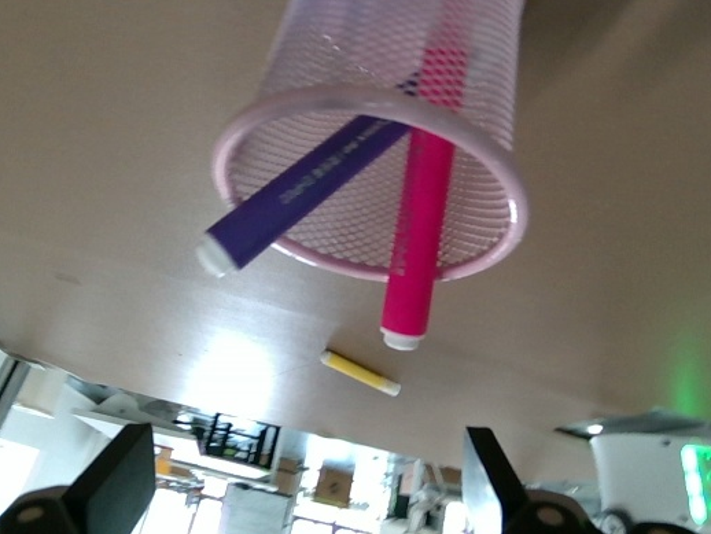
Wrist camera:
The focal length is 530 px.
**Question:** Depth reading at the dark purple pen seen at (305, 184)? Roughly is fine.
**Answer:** The dark purple pen seen at (305, 184) sits about 147 mm away.

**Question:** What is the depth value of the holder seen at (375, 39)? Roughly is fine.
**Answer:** The holder seen at (375, 39) sits about 134 mm away.

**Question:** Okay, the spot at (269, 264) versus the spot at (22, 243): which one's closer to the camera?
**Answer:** It looks like the spot at (269, 264) is nearer.

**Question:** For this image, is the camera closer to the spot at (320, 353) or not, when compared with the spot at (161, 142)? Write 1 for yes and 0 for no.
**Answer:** 0

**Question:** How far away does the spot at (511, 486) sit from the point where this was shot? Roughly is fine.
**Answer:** Looks like 119 mm.

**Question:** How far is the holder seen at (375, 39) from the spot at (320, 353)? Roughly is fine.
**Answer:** Straight line: 532 mm.

